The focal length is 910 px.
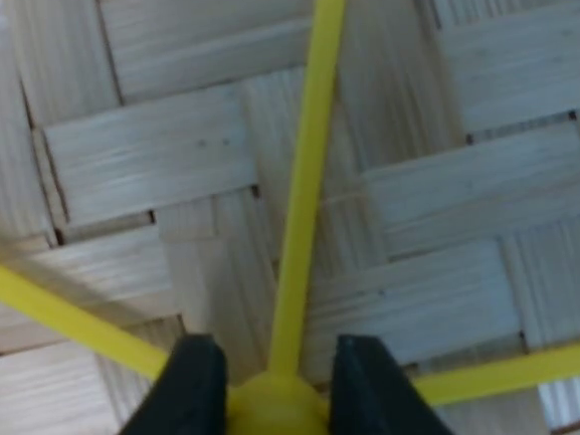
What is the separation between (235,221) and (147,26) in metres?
0.030

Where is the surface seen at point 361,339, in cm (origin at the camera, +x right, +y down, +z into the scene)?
(0.9, 1.5, 11.5)

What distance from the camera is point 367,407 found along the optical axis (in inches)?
3.80

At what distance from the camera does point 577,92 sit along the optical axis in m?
0.124

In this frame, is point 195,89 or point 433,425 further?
point 195,89

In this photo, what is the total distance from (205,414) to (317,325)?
0.092 ft

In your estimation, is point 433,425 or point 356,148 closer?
point 433,425

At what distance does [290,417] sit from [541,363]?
4.0cm

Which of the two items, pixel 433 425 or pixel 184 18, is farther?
pixel 184 18

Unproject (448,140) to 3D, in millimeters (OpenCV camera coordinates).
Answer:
(22, -11, 124)

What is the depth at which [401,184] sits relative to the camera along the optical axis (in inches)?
4.90

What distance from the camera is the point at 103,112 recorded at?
4.89 inches

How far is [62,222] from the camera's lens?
12.6 cm

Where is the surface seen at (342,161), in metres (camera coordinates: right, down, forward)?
(0.007, -0.008, 0.124)

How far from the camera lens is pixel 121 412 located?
0.125 meters

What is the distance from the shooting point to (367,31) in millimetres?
123

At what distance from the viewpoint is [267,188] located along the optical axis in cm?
12.2

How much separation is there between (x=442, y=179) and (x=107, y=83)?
0.157ft

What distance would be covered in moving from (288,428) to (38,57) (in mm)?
61

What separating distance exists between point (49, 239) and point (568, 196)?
72 mm

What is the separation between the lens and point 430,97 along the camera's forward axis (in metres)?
0.124
